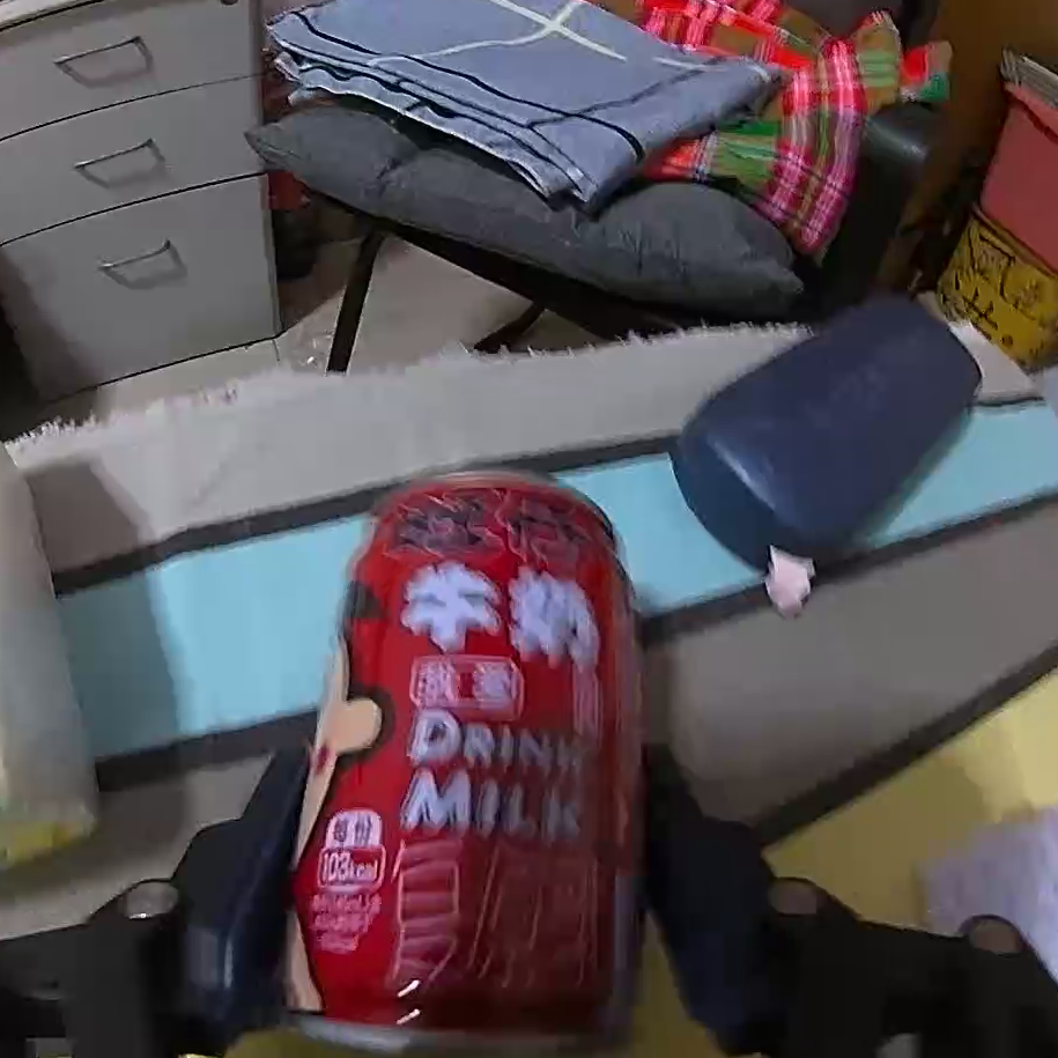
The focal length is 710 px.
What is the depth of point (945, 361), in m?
0.184
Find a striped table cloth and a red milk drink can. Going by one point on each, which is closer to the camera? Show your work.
Striped table cloth: pixel (1005, 762), depth ≈ 13.5 cm
Red milk drink can: pixel (485, 762), depth ≈ 8.5 cm
Depths: 8.5 < 13.5
Closer to the camera: red milk drink can
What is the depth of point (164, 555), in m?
0.147
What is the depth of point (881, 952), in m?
0.066
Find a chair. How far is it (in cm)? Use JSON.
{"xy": [696, 239], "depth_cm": 35.8}
